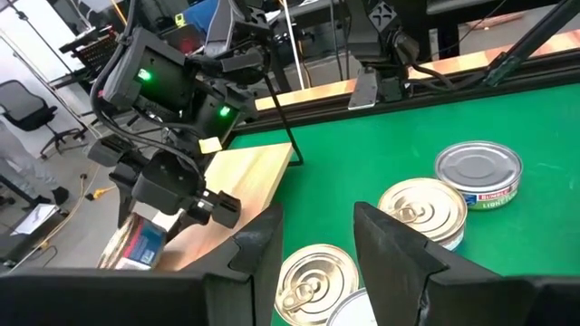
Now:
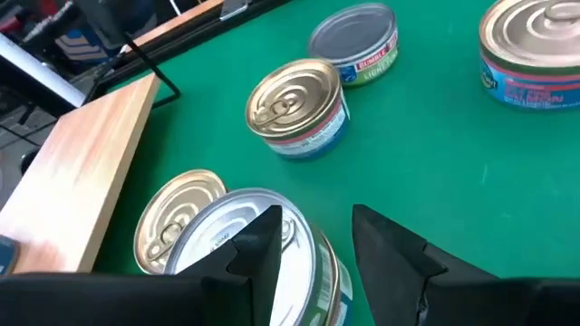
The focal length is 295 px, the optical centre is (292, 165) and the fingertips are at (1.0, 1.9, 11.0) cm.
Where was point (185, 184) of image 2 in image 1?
[318, 253]
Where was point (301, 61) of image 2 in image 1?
[431, 180]
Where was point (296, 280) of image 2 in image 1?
out of view
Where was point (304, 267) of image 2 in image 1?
out of view
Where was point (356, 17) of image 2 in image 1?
[483, 152]
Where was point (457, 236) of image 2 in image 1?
out of view
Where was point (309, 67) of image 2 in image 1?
[438, 188]
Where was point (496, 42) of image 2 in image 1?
out of view
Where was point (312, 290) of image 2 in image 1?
out of view
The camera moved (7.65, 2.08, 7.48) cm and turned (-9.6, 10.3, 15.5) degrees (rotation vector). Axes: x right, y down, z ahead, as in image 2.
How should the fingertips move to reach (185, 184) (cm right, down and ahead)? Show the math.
Match in image 1: (318, 253)
Lens distortion: small
With the camera's turn undone = (318, 253) rotated by (9.6, -10.3, -15.5) degrees = (281, 199)
Parallax in x = 281 - 185 = 96 px
Pixels from centre = 281 - 292 = -11 px
Depth = (focal length · move right - pixels from centre · move ahead) / parallax = (295 · 7.65 - (-11) · 7.48) / 96 = (2256.75 - (-82.28)) / 96 = 2339.03 / 96 = 24.4 cm
Right of the camera = (x - centre x) · depth / focal length = (185 - 292) · 24.4 / 295 = -8.9 cm
Down from the camera = (y - centre y) · depth / focal length = (184 - 165) · 24.4 / 295 = 1.6 cm
From the fingertips = (right, down, depth) - fingertips = (-8.9, 1.6, 24.4) - (1.0, 1.9, 11.0) = (-9.9, -0.3, 13.4) cm
Would the fingertips close on that exact spot? no
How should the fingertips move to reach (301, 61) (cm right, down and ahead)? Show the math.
Match in image 1: (431, 180)
Lens distortion: small
With the camera's turn undone = (431, 180) rotated by (9.6, -10.3, -15.5) degrees = (365, 102)
Parallax in x = 365 - 301 = 64 px
Pixels from centre = 365 - 292 = 73 px
Depth = (focal length · move right - pixels from centre · move ahead) / parallax = (295 · 7.65 - 73 · 7.48) / 64 = (2256.75 - 546.04) / 64 = 1710.71 / 64 = 26.7 cm
Right of the camera = (x - centre x) · depth / focal length = (301 - 292) · 26.7 / 295 = 0.8 cm
Down from the camera = (y - centre y) · depth / focal length = (61 - 165) · 26.7 / 295 = -9.4 cm
From the fingertips = (right, down, depth) - fingertips = (0.8, -9.4, 26.7) - (1.0, 1.9, 11.0) = (-0.2, -11.3, 15.7) cm
Would the fingertips close on that exact spot? no
